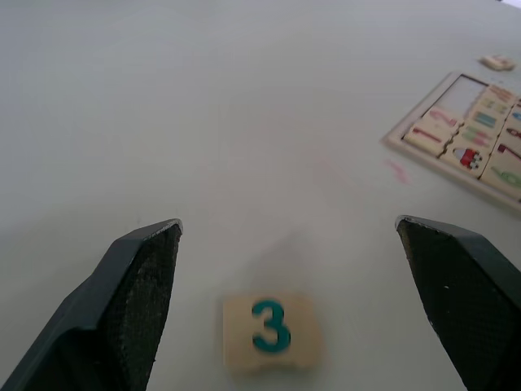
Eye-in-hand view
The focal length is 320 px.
To place the tile at the puzzle board at (461, 130), the robot would have to move it horizontally to the right in the image.
Against the tile, in depth from the camera, the puzzle board at (461, 130) is farther.
Vertical direction in the photo, the tile to the puzzle board at (461, 130): up.
